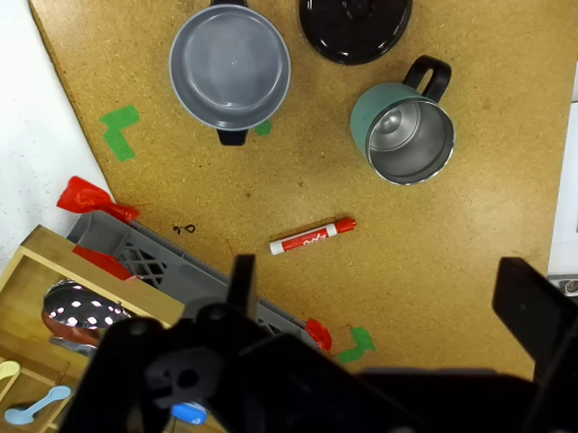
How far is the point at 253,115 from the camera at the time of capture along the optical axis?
509mm

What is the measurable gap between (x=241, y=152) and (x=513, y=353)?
0.562m

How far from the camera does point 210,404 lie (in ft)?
0.375

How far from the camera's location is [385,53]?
1.631ft

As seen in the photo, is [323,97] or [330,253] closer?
[323,97]

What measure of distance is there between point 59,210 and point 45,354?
204mm

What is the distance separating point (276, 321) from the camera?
25.45 inches

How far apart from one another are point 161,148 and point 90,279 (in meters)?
0.185

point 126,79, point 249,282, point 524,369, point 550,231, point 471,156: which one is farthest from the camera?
point 524,369

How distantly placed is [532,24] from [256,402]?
0.555 meters

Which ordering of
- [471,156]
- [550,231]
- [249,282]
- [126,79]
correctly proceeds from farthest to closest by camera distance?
[550,231], [471,156], [126,79], [249,282]

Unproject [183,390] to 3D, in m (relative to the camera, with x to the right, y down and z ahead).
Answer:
(-0.027, 0.045, 0.114)

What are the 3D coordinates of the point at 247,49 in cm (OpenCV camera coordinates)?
(-4.7, -19.0, 50.2)

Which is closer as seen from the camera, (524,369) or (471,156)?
(471,156)

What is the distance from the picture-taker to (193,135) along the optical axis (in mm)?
546

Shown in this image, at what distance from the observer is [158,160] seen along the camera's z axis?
22.02 inches

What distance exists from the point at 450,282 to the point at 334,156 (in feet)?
0.896

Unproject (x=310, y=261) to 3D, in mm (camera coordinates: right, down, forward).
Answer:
(32, 65, 633)

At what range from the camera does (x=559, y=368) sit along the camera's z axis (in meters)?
0.087

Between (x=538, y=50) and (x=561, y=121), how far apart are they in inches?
3.93

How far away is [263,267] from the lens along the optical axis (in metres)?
0.636

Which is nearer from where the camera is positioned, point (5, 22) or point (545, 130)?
point (5, 22)

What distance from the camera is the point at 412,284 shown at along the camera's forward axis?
658 mm
